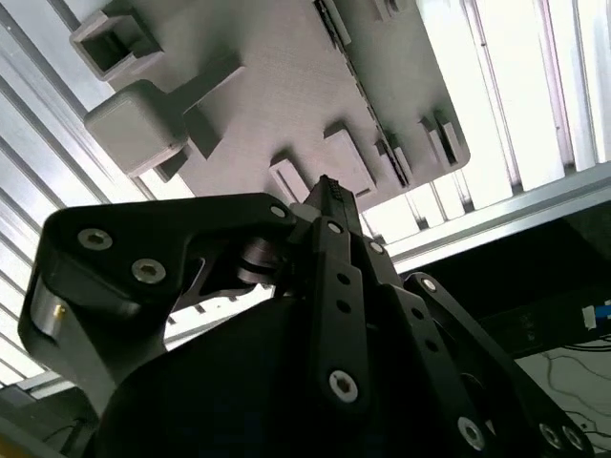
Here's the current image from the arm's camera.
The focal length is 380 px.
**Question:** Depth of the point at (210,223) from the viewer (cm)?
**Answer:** Roughly 9.6 cm.

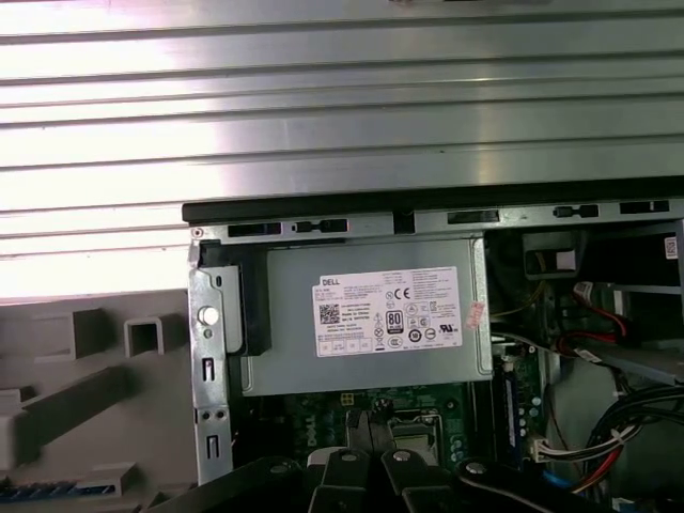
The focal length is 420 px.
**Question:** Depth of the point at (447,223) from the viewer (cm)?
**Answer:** Roughly 21.6 cm.

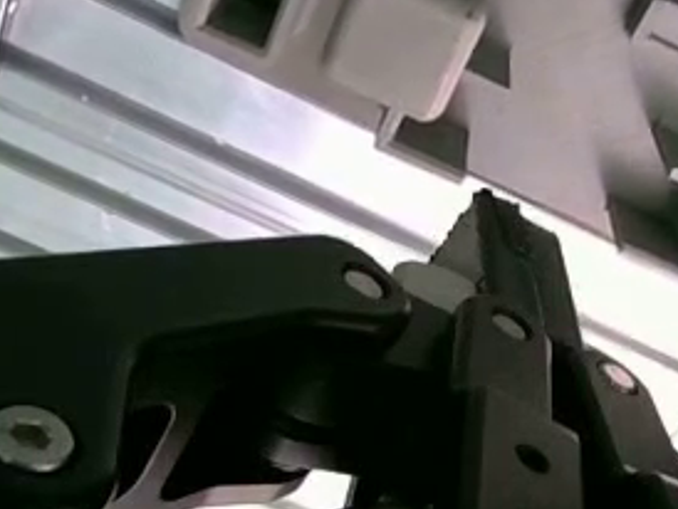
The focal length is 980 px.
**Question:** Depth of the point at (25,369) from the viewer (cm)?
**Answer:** Roughly 8.3 cm.

